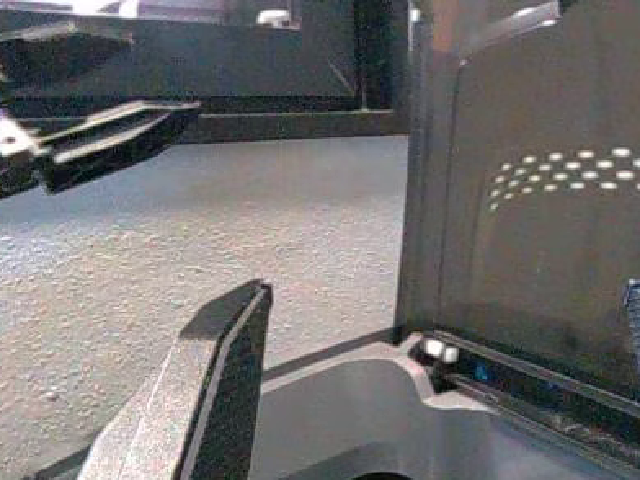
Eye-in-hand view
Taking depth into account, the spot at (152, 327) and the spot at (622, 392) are 13.9 inches apart.
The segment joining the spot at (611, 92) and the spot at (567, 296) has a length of 4.6 inches.
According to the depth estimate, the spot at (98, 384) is 20.3 inches from the camera.
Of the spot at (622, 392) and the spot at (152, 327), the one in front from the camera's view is the spot at (622, 392).
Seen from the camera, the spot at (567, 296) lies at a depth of 14.4 inches.
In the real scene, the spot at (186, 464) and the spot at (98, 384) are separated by 18.7 inches, point to point.
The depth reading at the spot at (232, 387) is 3.5 inches.
